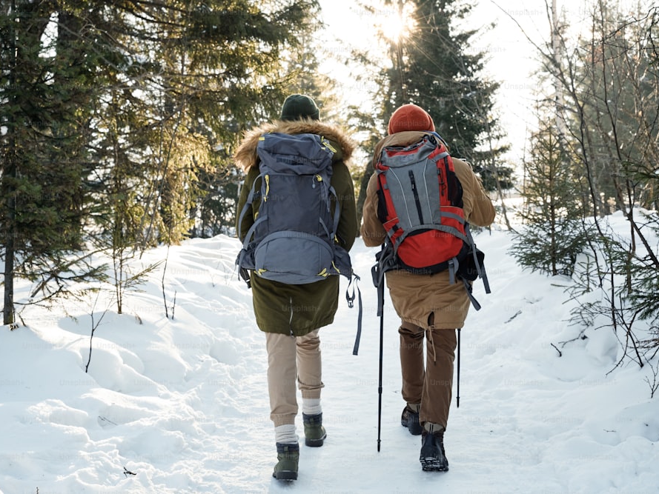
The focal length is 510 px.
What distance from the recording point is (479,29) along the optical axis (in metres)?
18.4

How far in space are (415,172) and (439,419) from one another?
1592 millimetres

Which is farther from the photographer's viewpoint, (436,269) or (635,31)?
(635,31)

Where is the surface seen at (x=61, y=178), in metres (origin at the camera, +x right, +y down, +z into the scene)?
(-2.66, -0.68, 5.06)

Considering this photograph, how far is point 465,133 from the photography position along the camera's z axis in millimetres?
16824

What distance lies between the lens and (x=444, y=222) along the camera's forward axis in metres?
3.23

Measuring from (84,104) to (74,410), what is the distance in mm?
3189

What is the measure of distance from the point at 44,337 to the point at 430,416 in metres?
3.59

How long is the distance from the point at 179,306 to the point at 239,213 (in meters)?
4.02

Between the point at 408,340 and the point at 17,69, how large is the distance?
14.5 ft

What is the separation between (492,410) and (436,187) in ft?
6.80

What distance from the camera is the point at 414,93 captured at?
19083 mm

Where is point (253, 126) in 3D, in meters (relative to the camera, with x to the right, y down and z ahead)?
(-1.47, -2.33, 9.76)

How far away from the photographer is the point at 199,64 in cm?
895

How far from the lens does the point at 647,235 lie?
733 cm

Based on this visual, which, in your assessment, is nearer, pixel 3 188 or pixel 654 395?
pixel 654 395

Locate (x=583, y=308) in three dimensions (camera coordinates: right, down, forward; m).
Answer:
(2.43, 0.59, 4.80)

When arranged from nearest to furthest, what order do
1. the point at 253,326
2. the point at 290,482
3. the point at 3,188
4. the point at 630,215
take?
the point at 290,482 → the point at 630,215 → the point at 3,188 → the point at 253,326

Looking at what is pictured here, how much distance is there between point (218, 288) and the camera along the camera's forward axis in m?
8.75

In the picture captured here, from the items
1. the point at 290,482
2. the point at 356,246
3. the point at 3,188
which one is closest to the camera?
the point at 290,482

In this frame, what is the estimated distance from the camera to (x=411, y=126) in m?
3.52

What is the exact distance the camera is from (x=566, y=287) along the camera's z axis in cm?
558

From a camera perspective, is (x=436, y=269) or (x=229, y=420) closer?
(x=436, y=269)
